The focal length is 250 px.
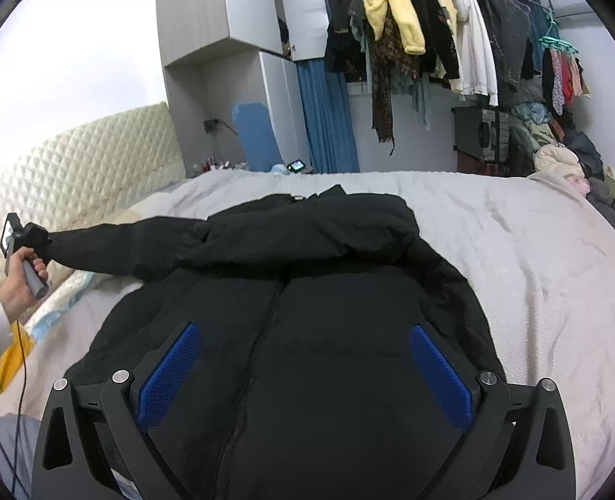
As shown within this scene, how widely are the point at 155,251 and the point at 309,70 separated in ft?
6.693

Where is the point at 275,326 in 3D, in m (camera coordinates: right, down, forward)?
(-0.038, 0.090, 0.285)

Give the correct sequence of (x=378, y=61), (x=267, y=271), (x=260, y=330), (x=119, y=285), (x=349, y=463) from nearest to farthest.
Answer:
(x=349, y=463), (x=260, y=330), (x=267, y=271), (x=119, y=285), (x=378, y=61)

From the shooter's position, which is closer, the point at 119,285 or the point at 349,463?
the point at 349,463

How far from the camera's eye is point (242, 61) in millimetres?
1199

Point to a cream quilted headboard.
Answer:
[84, 166]

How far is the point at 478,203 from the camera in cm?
58.2

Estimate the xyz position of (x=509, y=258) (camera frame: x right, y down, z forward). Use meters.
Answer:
(0.392, 0.016, 0.372)

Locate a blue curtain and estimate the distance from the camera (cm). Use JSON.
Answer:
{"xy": [325, 116], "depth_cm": 196.5}

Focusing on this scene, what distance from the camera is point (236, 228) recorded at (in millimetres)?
422

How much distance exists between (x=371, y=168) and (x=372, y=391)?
7.639 ft

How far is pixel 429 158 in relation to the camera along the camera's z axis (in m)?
2.078

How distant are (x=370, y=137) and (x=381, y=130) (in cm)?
81.8

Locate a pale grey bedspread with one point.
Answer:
(528, 272)

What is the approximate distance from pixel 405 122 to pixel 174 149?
189.0 cm

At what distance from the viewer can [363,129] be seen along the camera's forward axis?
6.768 feet

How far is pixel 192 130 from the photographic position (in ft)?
4.277

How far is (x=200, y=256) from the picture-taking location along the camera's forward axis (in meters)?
0.419

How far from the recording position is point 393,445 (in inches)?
5.56

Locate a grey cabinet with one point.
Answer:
[206,31]

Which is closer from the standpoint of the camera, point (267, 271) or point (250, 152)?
point (267, 271)
